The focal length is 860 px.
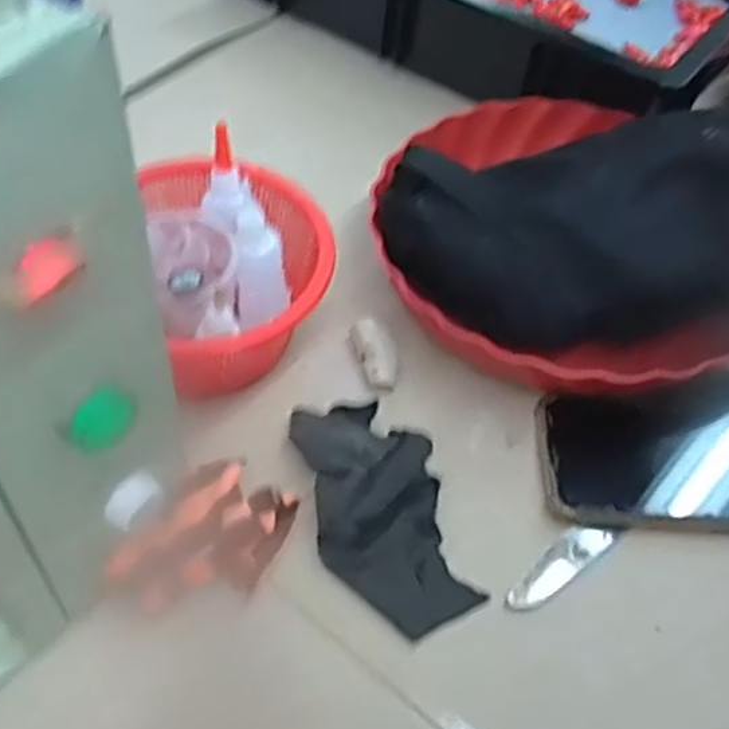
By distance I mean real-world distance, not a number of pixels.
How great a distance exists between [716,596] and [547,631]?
0.290ft

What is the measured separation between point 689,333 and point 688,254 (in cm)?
4.4

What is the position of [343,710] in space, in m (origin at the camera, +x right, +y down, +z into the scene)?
(-0.011, 0.157, 0.395)

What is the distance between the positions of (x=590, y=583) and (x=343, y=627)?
12.6 cm

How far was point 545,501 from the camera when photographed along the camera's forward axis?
46.2cm

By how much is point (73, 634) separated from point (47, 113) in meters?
0.265

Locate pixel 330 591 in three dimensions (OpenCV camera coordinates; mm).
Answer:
(-17, 109, 418)

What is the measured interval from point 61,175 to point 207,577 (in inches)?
9.18

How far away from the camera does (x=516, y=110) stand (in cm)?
60.2

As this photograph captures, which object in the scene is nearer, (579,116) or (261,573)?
(261,573)

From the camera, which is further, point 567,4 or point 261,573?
point 567,4

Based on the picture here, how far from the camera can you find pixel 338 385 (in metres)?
0.495

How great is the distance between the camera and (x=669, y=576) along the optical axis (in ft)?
1.470

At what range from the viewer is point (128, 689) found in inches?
15.36

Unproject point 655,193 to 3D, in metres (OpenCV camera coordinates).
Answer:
(0.159, -0.094, 0.485)

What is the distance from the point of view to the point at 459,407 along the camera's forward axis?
49.8 centimetres

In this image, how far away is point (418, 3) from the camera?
63.2cm

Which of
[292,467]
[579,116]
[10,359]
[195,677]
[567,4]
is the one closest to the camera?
[10,359]

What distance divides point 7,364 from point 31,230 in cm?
5.3

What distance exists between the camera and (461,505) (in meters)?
0.461

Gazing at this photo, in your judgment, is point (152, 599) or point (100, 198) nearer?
point (100, 198)

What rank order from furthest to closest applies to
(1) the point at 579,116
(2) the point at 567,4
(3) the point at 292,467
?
(2) the point at 567,4
(1) the point at 579,116
(3) the point at 292,467

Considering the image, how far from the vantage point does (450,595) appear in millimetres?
431
